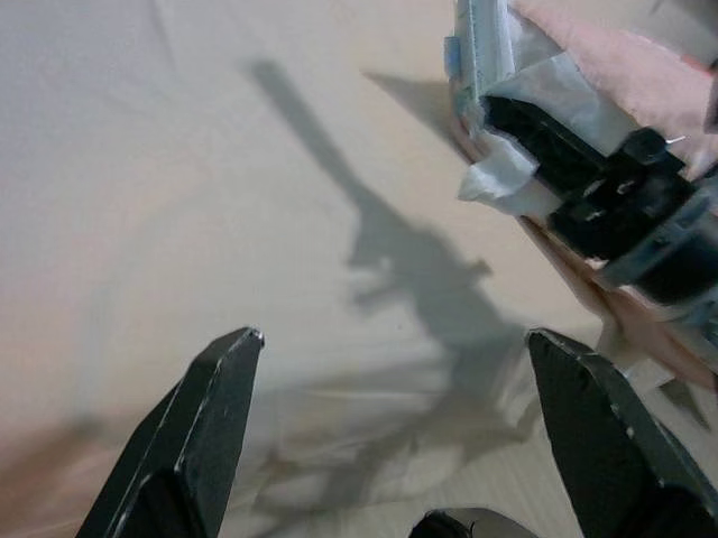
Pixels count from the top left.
Question: Need the farther of the surface at [450, 140] and the surface at [618, 280] from the camera.
Answer: The surface at [450, 140], by depth.

Question: Order the surface at [627, 487] and the surface at [465, 409] by distance to the camera: which is closest?
Answer: I'd say the surface at [627, 487].

Question: Is distance camera to the surface at [528, 110] smaller than 92 mm?
Answer: No.

Question: i need the depth for the surface at [401, 113]
Answer: That's 472 mm.

Question: Guess how far the surface at [580, 507] is from the lens.
Answer: 82 mm or so.

Question: How far is the surface at [618, 280] located from the surface at [580, 507]?
Answer: The distance is about 169 mm.

Question: I want to know how far the surface at [528, 110] is from the surface at [450, 140].
Answer: 283 mm

Question: Between the surface at [465, 409] and the surface at [401, 113], how far is it?
Answer: approx 313 mm

